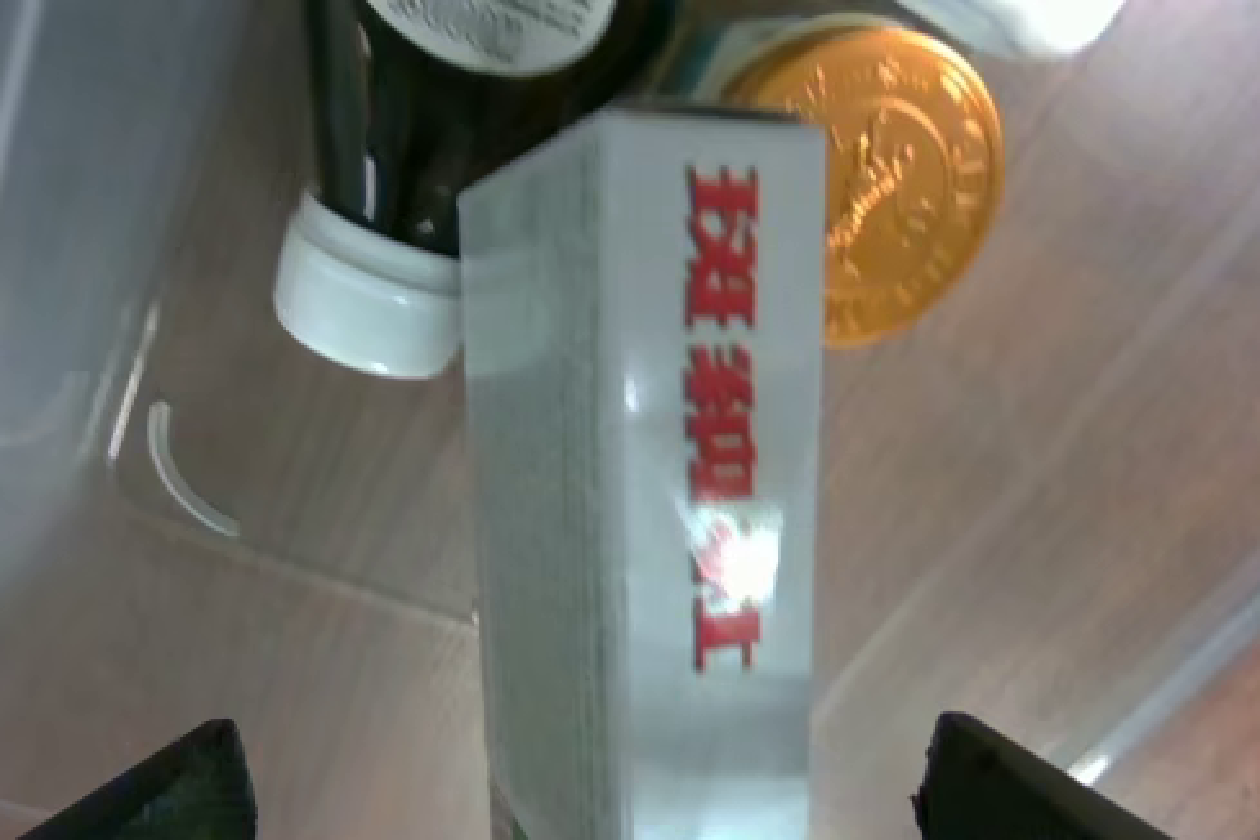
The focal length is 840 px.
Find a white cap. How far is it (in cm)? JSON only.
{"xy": [367, 292], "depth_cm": 12.1}
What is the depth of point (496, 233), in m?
0.101
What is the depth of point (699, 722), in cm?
8.1
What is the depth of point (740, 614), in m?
0.081
